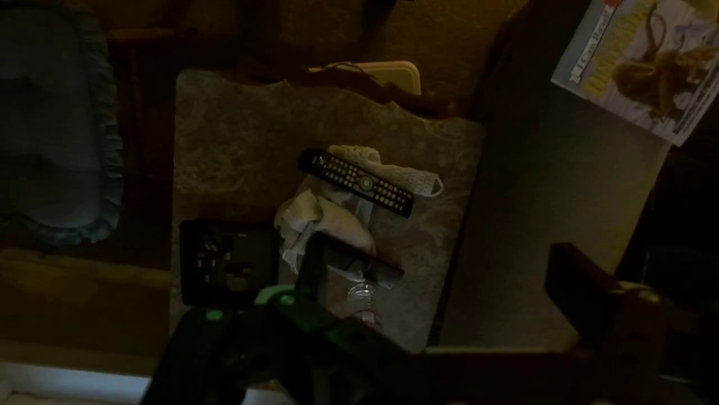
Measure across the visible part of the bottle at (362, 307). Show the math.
True span ~ 5.9 cm
Edge pixels: (344, 310), (373, 306)
Span in pixels = sqrt((373 - 344)**2 + (310 - 306)**2) = 29 px
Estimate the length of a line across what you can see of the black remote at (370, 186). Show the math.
True span ~ 21.6 cm
Edge pixels: (301, 155), (412, 205)
Span in pixels = sqrt((412 - 301)**2 + (205 - 155)**2) = 122 px
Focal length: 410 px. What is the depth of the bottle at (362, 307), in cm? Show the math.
Distance from the camera = focal length * true span / span in pixels = 410 * 5.9 / 29 = 83.4 cm
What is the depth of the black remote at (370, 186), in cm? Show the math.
Distance from the camera = focal length * true span / span in pixels = 410 * 21.6 / 122 = 72.6 cm
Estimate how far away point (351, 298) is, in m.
0.825
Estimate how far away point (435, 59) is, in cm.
120.6
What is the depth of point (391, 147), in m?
0.723
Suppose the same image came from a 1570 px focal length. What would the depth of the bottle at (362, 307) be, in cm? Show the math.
Distance from the camera = focal length * true span / span in pixels = 1570 * 5.9 / 29 = 319.4 cm
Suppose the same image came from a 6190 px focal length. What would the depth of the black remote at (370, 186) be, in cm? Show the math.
Distance from the camera = focal length * true span / span in pixels = 6190 * 21.6 / 122 = 1095.9 cm
